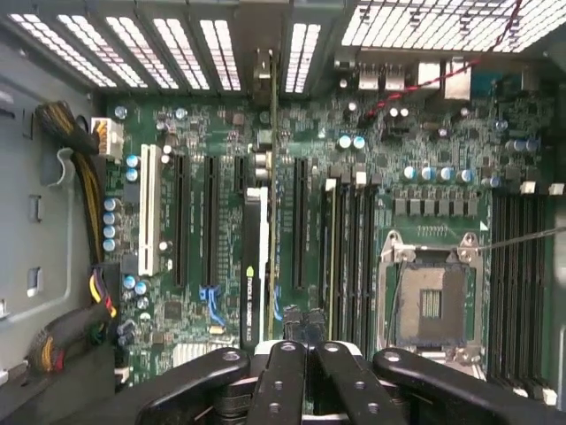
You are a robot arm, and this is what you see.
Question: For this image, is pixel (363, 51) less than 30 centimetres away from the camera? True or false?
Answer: true

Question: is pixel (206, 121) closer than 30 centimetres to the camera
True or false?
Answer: true

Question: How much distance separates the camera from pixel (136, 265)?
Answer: 23.6 centimetres

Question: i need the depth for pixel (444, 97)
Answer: 22.0 centimetres

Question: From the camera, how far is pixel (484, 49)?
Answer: 20.7 centimetres

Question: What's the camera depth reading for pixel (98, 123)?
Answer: 21.5 centimetres

